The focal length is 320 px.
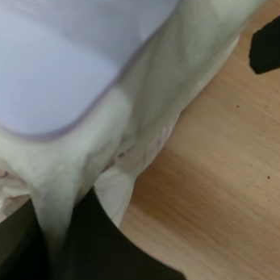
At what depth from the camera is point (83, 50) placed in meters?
0.10

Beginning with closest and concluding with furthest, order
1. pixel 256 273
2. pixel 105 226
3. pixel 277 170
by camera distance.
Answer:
1. pixel 105 226
2. pixel 256 273
3. pixel 277 170

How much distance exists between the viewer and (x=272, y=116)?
18.6 centimetres

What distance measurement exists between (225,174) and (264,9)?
12.6 centimetres

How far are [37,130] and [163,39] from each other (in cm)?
6.0

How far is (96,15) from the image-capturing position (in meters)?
0.10

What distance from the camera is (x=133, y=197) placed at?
153 millimetres

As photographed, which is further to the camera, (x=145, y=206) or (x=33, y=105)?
(x=145, y=206)

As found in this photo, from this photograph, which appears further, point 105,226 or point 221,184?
point 221,184

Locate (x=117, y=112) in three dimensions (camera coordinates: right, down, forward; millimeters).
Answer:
(-7, -9, 101)

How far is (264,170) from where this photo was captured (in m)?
0.17

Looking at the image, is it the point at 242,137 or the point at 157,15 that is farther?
the point at 242,137

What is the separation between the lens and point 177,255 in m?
0.15

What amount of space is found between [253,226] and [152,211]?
4.9cm

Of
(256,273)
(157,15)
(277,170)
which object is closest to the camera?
(157,15)

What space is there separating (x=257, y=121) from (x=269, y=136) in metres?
0.01

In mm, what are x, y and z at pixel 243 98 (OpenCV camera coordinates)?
(59, -24, 187)

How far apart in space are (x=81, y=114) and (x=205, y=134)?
0.10 metres

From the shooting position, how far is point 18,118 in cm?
8.7

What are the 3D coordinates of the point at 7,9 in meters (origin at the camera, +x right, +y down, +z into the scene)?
(-0.044, -0.044, 0.099)

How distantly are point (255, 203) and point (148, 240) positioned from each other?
5.8 centimetres

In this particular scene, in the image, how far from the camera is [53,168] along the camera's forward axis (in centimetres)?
9.3

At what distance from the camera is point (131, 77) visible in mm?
107
